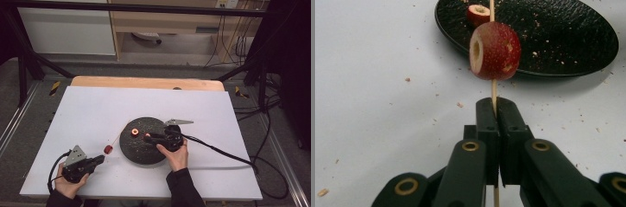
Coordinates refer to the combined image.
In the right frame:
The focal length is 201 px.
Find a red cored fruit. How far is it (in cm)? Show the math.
Pixel: (494, 50)
Edge pixels: (495, 21), (495, 78)
Size in pixels = 78 − 21 = 57 px
True size ≈ 2.4 cm
Depth = focal length × true size / size in pixels = 201 × 2.4 / 57 = 8.5 cm
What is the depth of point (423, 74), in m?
0.188
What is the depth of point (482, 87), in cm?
18.4
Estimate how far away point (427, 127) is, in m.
0.151
